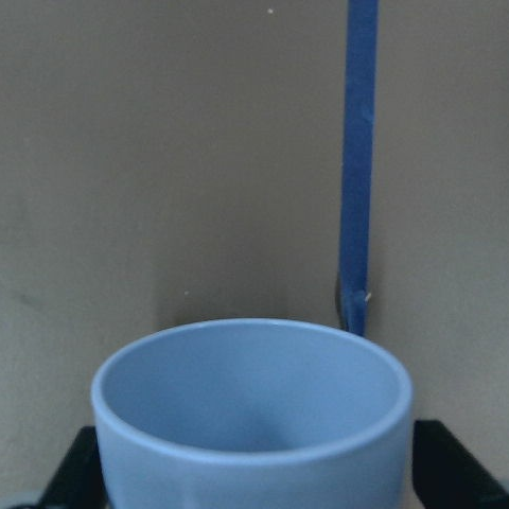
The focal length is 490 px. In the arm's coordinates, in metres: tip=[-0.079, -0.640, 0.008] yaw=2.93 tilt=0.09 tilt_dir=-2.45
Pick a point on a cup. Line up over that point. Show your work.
Cup: at (245, 413)
Spot straight below the gripper: (257, 431)
Gap right in the image: about -0.003 m
Gap up in the image: about 0.006 m
Image right, in the arm's axes = (cos(yaw), sin(yaw)) = (cos(2.93), sin(2.93)) = (-0.978, 0.210)
Image up, in the arm's axes = (-sin(yaw), cos(yaw)) = (-0.210, -0.978)
Move = gap right * image right + gap up * image up = -0.003 * (-0.978, 0.210) + 0.006 * (-0.210, -0.978) = (0.002, -0.006) m
Goal = tip + move = (-0.079, -0.640) + (0.002, -0.006) = (-0.077, -0.646) m
Distance to move = sqrt(0.002^2 + (-0.006)^2) = 0.006 m
Lined up to begin with (within 0.02 m)? 0.006 < 0.02, so yes
